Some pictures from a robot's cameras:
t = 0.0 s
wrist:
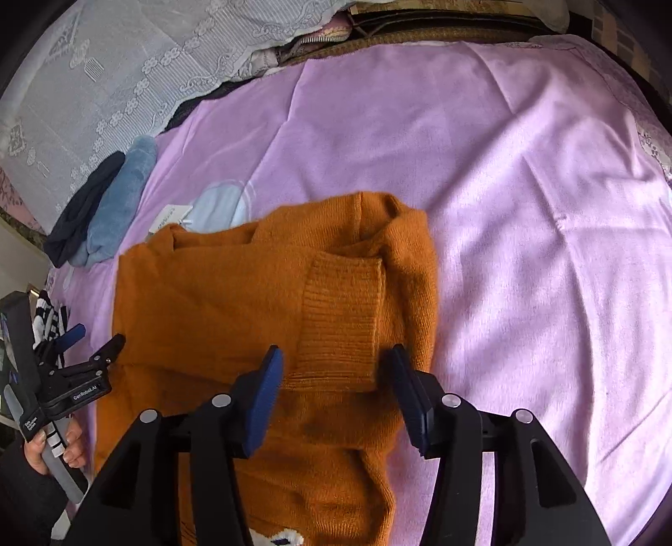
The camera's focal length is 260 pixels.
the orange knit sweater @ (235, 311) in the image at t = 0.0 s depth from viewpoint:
5.7 inches
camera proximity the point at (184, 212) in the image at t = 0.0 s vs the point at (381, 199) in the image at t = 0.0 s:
The point at (381, 199) in the image at t = 0.0 s
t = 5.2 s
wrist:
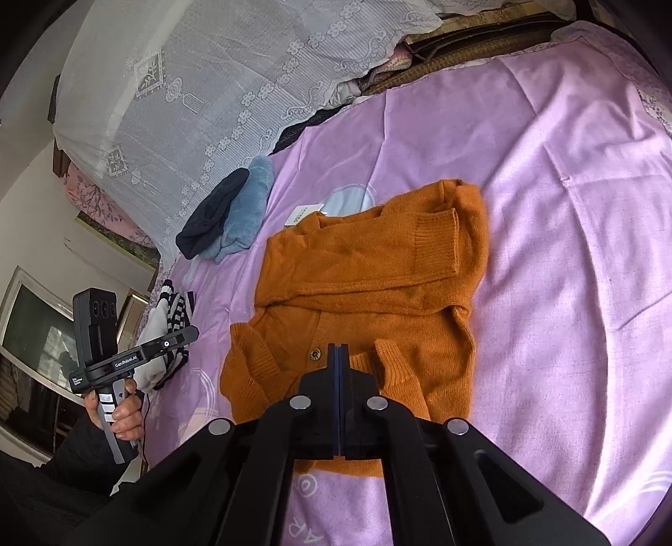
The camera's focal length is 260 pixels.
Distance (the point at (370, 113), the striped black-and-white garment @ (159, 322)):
25.3 inches
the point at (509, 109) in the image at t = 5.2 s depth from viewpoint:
8.9 inches
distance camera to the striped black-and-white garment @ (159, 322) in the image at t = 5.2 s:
18.9 inches
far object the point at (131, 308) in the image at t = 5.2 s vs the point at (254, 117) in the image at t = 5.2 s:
The point at (131, 308) in the image at t = 5.2 s
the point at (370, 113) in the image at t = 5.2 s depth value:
17.0 inches
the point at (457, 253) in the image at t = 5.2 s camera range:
7.8 inches
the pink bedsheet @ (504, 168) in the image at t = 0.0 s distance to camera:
5.5 inches
